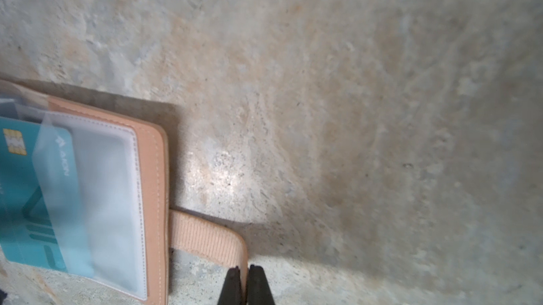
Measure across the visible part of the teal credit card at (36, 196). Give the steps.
Actual span: about 9.3 cm
Opposite edges: (7, 118), (65, 271)
Apparent span = sqrt((65 - 7)^2 + (271 - 118)^2) = 164 px
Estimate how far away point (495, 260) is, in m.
0.081
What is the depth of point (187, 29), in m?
0.080
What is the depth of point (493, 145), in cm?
7.0
